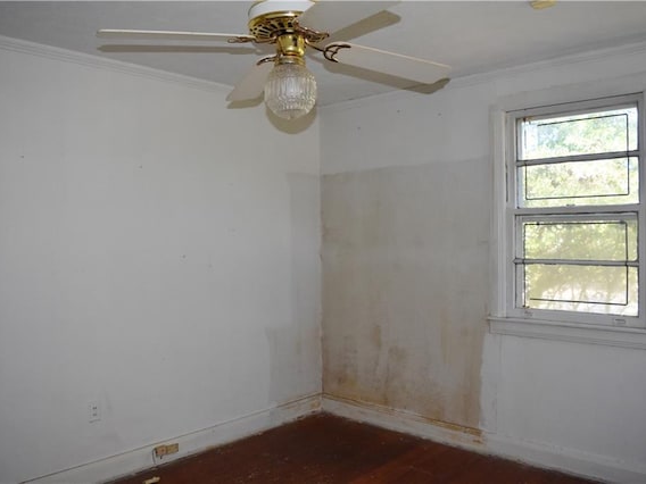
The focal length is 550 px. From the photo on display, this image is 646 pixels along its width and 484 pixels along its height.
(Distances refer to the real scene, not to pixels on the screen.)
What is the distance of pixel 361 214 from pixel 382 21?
6.18 ft

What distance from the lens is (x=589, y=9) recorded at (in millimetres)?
2607

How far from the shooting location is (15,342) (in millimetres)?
2935

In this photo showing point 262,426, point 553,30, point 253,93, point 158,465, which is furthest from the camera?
point 262,426

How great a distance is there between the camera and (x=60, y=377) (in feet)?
10.1

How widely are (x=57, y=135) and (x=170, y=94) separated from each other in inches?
31.1

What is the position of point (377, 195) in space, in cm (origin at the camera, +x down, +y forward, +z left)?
(-35, 424, -41)

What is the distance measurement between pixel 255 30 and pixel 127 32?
41cm

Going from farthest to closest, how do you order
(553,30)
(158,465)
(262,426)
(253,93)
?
(262,426) > (158,465) > (553,30) > (253,93)

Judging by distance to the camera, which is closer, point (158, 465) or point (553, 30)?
point (553, 30)

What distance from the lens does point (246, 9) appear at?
2.53 meters

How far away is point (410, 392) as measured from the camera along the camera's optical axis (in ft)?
13.3

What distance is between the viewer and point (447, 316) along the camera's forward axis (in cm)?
384

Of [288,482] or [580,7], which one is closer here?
[580,7]

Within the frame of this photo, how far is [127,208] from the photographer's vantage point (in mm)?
3391

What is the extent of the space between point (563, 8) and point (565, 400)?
2.21 m

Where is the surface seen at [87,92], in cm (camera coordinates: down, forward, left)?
(-86, 321, 136)

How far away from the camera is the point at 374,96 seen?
4.21 m

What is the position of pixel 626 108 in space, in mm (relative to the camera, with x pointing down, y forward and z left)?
(-768, 3182, -1743)

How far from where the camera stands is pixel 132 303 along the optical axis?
3.41m

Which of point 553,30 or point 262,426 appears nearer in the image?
point 553,30

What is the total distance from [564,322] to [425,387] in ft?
3.63

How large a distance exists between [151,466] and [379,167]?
2.59m
